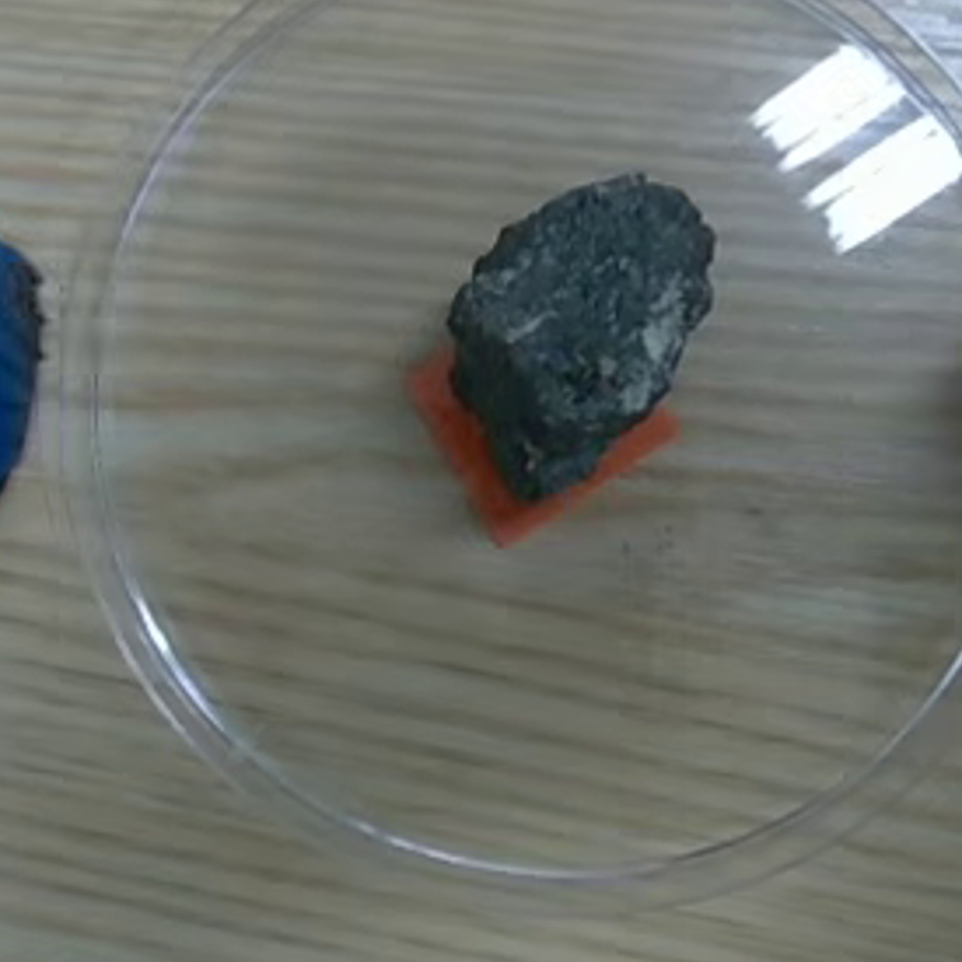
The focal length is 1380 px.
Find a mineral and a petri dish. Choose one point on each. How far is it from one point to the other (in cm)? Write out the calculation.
Mineral: pixel (578, 330), depth ≈ 11.7 cm
Petri dish: pixel (292, 578), depth ≈ 13.8 cm
Difference in the image plane ≈ 3.7 cm
Depth difference = 13.8 - 11.7 = 2.1 cm
Straight-line distance = √(difference in the image plane² + depth difference²) = √(3.7² + 2.1²) = 4.3 cm
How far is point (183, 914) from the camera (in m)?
0.136
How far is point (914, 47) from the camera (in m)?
0.138
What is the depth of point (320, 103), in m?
0.143
